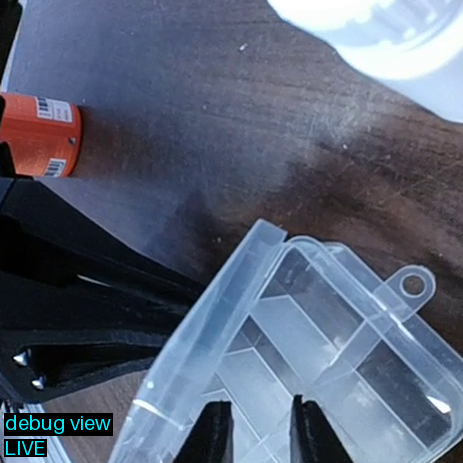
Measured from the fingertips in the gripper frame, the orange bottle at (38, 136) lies 137 millimeters to the left, 25 millimeters up and 170 millimeters forward.
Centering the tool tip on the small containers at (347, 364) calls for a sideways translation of 23 millimeters to the right.
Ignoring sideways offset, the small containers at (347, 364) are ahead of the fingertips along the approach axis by 14 millimeters.
